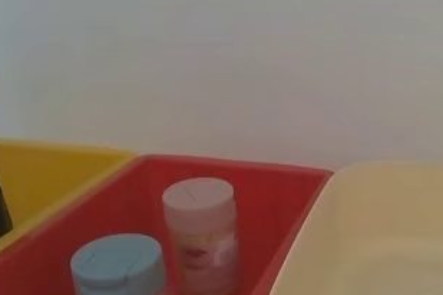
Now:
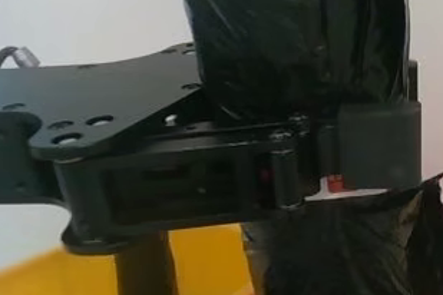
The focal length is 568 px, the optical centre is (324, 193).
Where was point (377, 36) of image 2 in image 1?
moved
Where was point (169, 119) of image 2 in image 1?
moved
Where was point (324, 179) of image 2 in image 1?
moved
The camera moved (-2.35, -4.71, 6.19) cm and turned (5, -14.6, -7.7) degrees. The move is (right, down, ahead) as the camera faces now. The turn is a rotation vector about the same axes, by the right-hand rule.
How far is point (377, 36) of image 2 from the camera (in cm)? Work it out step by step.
Same point in image 1: it moved, so can't triangulate
Estimated depth ≈ 11.9 cm
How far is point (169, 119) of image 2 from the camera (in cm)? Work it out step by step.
Same point in image 1: it moved, so can't triangulate
Estimated depth ≈ 13.1 cm
